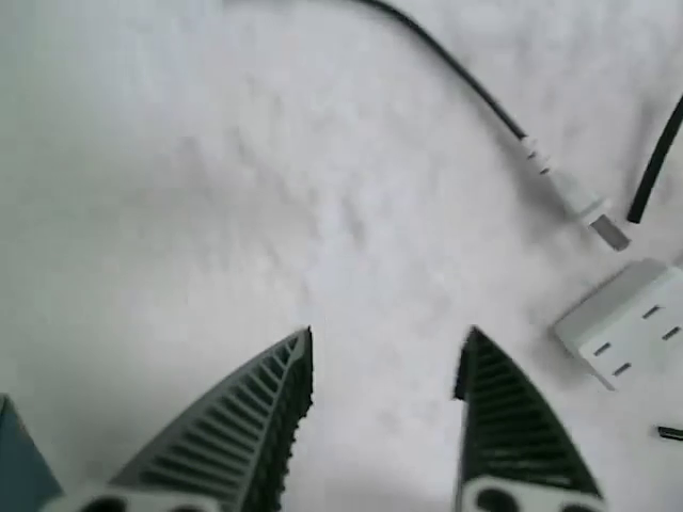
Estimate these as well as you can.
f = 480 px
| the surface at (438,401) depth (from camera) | 21 cm |
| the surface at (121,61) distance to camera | 19 cm |
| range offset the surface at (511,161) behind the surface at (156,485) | 11 cm |
